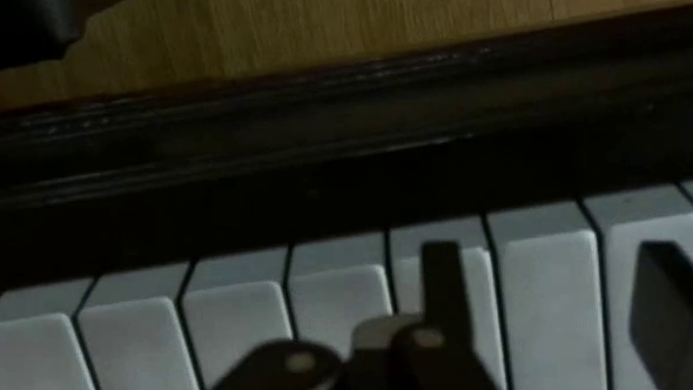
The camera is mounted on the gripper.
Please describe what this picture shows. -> The picture is a dim close-up of a row of white, piano-like keys set along a dark ledge, with a light brown wooden surface beyond it and dark gripper parts in the foreground.
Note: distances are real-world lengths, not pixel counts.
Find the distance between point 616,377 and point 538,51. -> The distance from point 616,377 to point 538,51 is 90 mm.
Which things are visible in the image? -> White keys, dark ledge, wooden surface, dark gripper parts
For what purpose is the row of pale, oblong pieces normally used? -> They are normally pressed to play musical notes.
